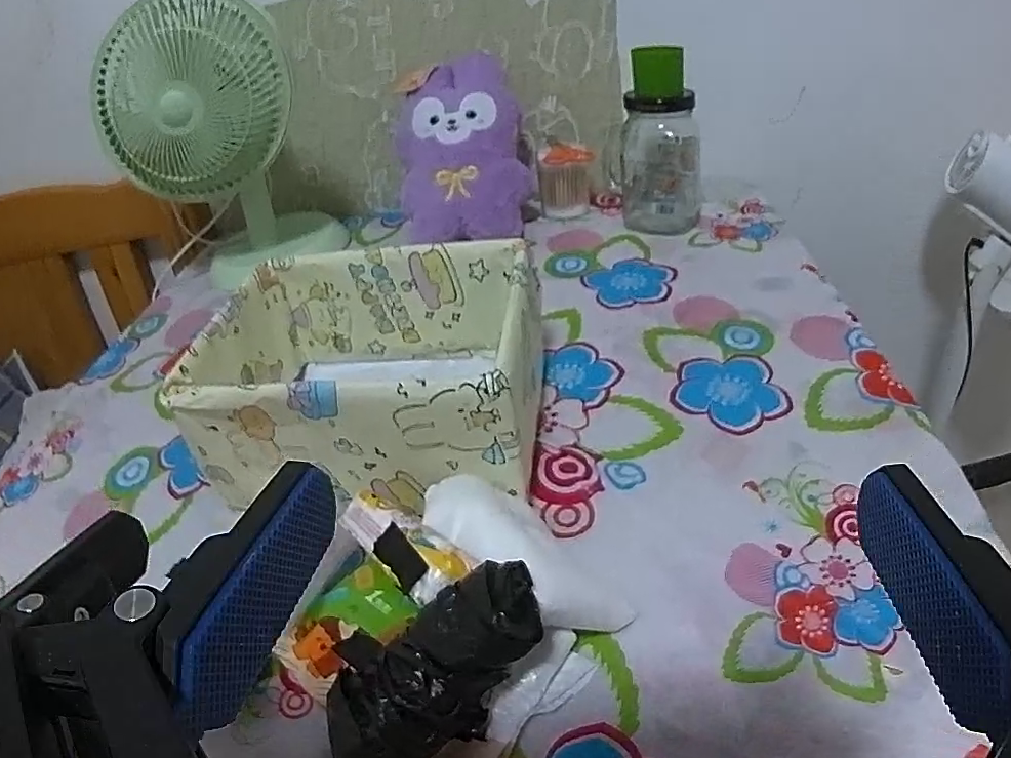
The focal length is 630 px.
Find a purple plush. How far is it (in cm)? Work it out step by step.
Position in the image: (462, 166)
Endpoints: (397, 155), (519, 142)
Size in the image = √((519 − 397)² + (155 − 142)²) = 123 px
Actual size ≈ 13.3 cm
Distance = focal length × actual size ÷ size in the image = 630 × 13.3 ÷ 123 = 68.1 cm
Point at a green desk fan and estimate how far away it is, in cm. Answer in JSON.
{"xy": [201, 120], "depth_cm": 48.2}
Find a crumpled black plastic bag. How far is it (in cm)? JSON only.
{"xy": [437, 674], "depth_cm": 19.8}
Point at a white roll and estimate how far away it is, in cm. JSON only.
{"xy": [519, 541], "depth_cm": 25.5}
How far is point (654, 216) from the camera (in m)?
0.647
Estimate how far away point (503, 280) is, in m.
0.427
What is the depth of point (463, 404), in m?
0.296
